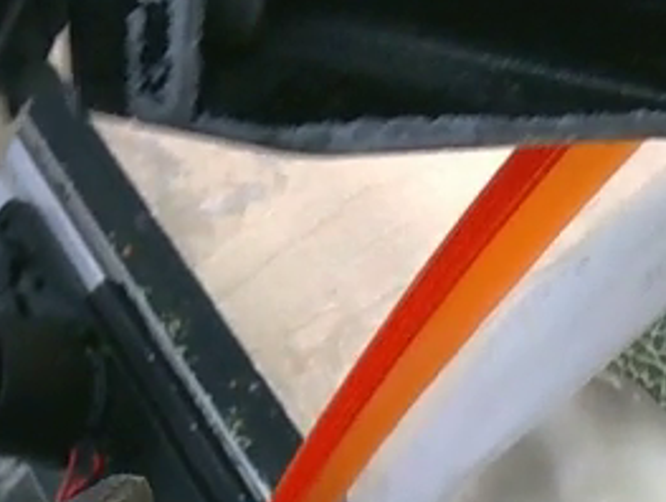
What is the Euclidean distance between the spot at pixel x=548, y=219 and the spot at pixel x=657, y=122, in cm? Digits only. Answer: 2.9
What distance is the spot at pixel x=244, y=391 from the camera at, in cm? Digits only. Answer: 43.2
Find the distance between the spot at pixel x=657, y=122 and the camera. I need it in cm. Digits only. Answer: 10.0
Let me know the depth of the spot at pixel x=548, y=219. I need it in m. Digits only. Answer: 0.128
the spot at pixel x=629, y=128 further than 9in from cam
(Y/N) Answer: N
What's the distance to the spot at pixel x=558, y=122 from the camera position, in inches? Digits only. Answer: 3.8
